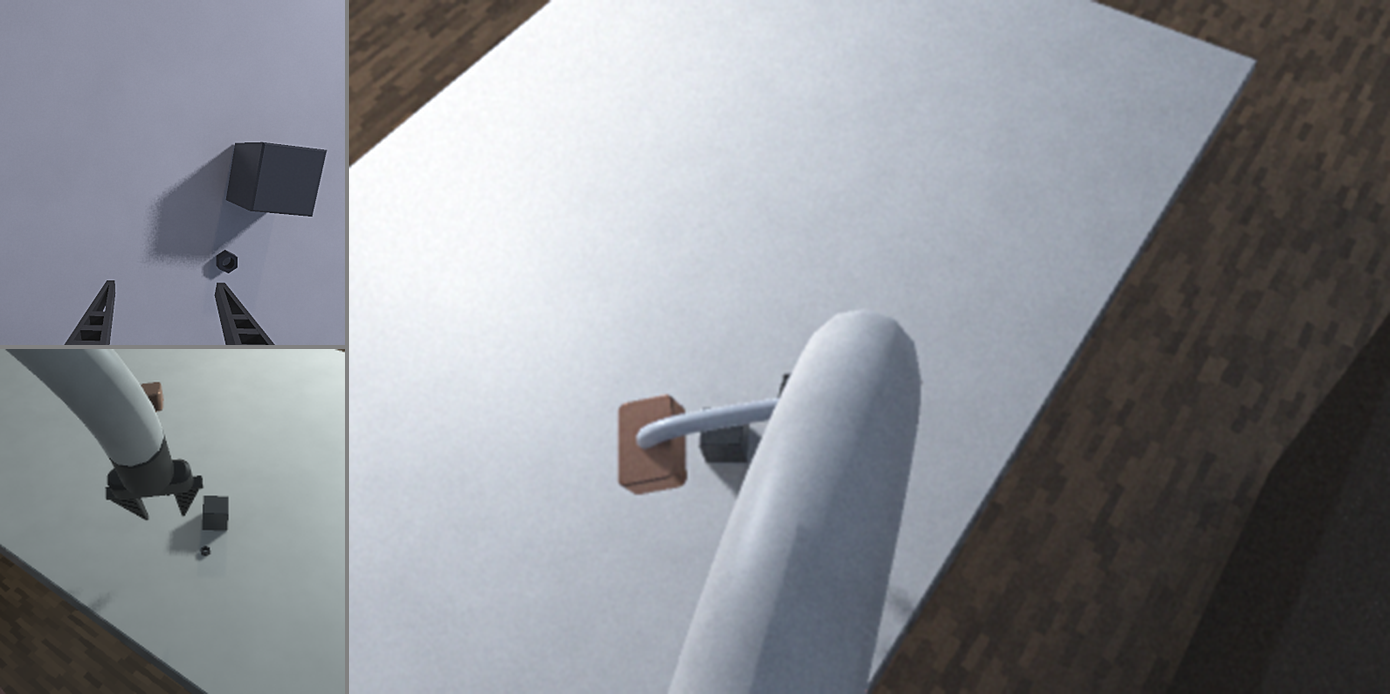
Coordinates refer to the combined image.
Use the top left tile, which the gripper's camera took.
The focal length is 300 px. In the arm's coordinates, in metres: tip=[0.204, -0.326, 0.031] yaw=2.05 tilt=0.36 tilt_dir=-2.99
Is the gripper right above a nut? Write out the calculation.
Nut: at (231, 263)
Going straight down, the gripper lands at: (147, 242)
Offset right in the image ≈ 0.059 m
Offset up in the image ≈ -0.015 m
Image right, in the arm's axes = (cos(yaw), sin(yaw)) = (cos(2.05), sin(2.05)) = (-0.461, 0.887)
Image up, in the arm's axes = (-sin(yaw), cos(yaw)) = (-0.887, -0.461)
Move = offset right × image right + offset up × image up = 0.059 × (-0.461, 0.887) + (-0.015) × (-0.887, -0.461) = (-0.014, 0.059) m
Target = tip + move = (0.204, -0.326) + (-0.014, 0.059) = (0.190, -0.267) m
Length of the move = √((-0.014)² + 0.059²) = 0.061 m
Lined up (within 0.02 m)? 0.061 ≥ 0.02, so no
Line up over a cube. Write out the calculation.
Cube: at (275, 177)
Going straight down, the gripper lands at: (147, 242)
Offset right in the image ≈ 0.064 m
Offset up in the image ≈ 0.048 m
Image right, in the arm's axes = (cos(yaw), sin(yaw)) = (cos(2.05), sin(2.05)) = (-0.461, 0.887)
Image up, in the arm's axes = (-sin(yaw), cos(yaw)) = (-0.887, -0.461)
Move = offset right × image right + offset up × image up = 0.064 × (-0.461, 0.887) + 0.048 × (-0.887, -0.461) = (-0.072, 0.035) m
Target = tip + move = (0.204, -0.326) + (-0.072, 0.035) = (0.132, -0.291) m
Length of the move = √((-0.072)² + 0.035²) = 0.080 m
Lined up before the move (within 0.02 m)? 0.080 ≥ 0.02, so no
